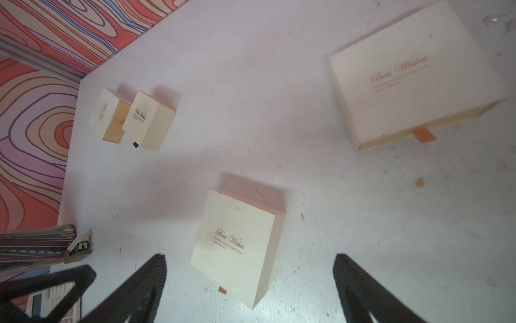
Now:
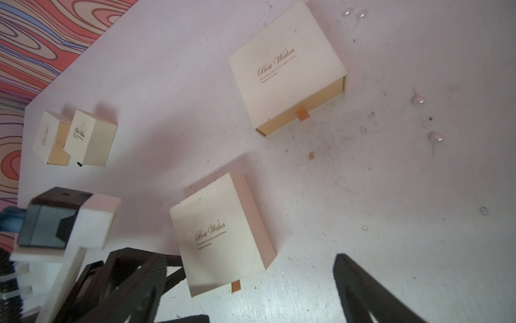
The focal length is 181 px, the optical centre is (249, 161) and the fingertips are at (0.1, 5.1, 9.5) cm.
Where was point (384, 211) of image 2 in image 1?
out of view
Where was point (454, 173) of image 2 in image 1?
out of view
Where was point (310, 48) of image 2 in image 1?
[452, 60]
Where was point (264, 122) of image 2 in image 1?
[375, 137]
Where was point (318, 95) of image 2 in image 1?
[453, 116]
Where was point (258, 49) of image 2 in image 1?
[374, 52]
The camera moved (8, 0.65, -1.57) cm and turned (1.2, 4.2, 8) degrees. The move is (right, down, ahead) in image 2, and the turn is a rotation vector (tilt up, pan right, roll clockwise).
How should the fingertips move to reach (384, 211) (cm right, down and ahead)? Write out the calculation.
In image 1: out of view, so can't triangulate
Depth ≈ 16.1 cm
Right of the camera ≈ 12.1 cm
Down from the camera ≈ 4.2 cm
From the fingertips = (right, down, depth) − fingertips = (12.1, 4.2, 16.1) − (0.1, 5.1, 9.5) = (12.0, -0.9, 6.6) cm
Would closing now pinch that exact spot? no
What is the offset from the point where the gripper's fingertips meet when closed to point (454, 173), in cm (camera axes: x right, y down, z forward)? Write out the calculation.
In image 1: out of view, so can't triangulate
Depth ≈ 14.6 cm
Right of the camera = (x − centre x) × depth ÷ focal length = (454 − 249) × 14.6 ÷ 181 = 16.5 cm
Down from the camera = (y − centre y) × depth ÷ focal length = (173 − 161) × 14.6 ÷ 181 = 1.0 cm
From the fingertips = (right, down, depth) − fingertips = (16.5, 1.0, 14.6) − (0.1, 5.1, 9.5) = (16.4, -4.1, 5.1) cm
Would closing now pinch that exact spot? no
